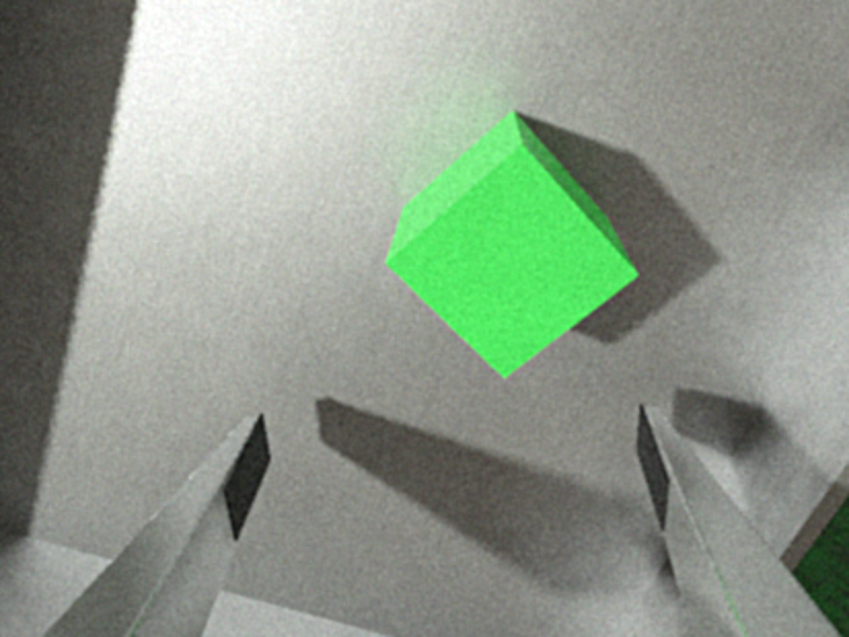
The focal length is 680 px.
Of the block and the tray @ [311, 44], the manipulator's fingertips sit nearer to the block.
To bring the tool in line with pixel [722, 21], nudge it right.
Along the tool axis, pixel [722, 21] sits beyond the tool tip by 0.02 metres.
Judging by the wrist camera, the tool tip reaches alignment with pixel [722, 21] by moving up.
